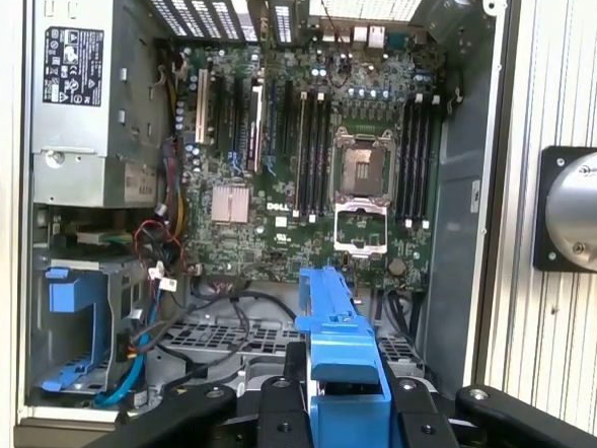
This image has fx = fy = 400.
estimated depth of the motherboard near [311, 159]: 49.8 centimetres
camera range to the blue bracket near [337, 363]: 11.0 centimetres
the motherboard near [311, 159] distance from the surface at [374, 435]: 41.6 centimetres
